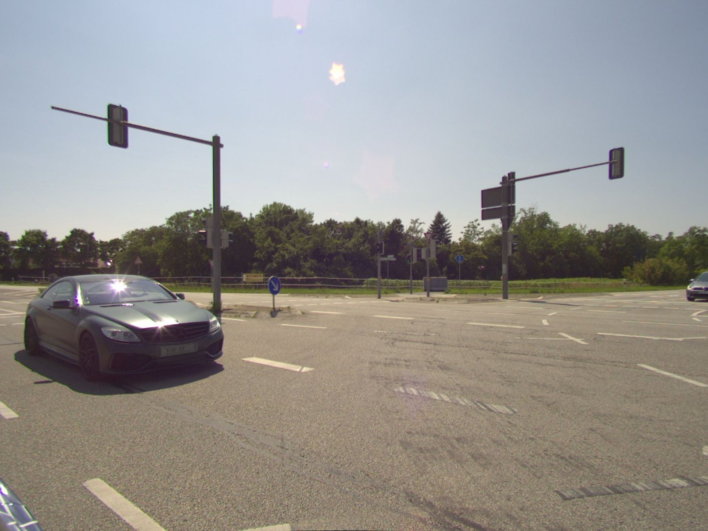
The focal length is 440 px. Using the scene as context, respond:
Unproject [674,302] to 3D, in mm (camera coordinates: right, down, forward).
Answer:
(14165, 1599, 19928)

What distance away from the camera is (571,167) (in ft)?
70.1

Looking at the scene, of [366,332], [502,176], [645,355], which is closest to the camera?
[645,355]

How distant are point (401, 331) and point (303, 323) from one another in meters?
2.91

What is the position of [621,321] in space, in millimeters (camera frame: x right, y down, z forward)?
(7048, 1454, 11839)

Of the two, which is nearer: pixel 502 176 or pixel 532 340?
pixel 532 340

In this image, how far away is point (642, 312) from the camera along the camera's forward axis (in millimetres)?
14795

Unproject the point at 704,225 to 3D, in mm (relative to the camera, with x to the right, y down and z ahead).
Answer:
(46319, -5102, 59624)

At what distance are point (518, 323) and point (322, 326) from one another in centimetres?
506

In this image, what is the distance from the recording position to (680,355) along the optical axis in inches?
283

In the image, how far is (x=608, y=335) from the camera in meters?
9.12

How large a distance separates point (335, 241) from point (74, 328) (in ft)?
226

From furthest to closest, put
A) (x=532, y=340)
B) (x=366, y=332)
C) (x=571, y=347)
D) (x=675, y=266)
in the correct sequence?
(x=675, y=266), (x=366, y=332), (x=532, y=340), (x=571, y=347)

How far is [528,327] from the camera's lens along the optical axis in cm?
1057

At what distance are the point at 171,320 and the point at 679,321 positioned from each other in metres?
12.5

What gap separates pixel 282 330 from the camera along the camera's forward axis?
34.8 feet

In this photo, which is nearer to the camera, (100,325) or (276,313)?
(100,325)

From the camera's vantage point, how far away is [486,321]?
11886mm

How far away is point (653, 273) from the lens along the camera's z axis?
51674 mm

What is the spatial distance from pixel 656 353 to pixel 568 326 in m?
3.41

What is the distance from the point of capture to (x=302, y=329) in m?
10.7

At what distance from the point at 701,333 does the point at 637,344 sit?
8.14 feet

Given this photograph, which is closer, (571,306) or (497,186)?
(571,306)
